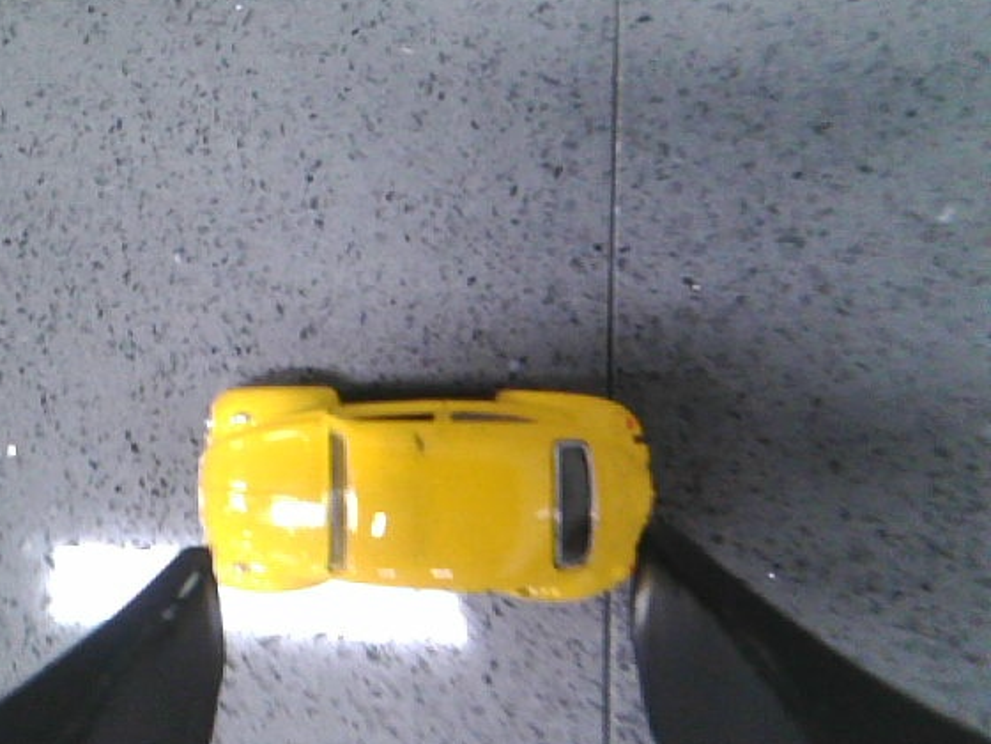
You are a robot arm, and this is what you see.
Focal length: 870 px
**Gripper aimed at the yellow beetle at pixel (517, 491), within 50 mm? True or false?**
true

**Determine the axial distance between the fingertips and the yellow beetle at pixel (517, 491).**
6.1 cm

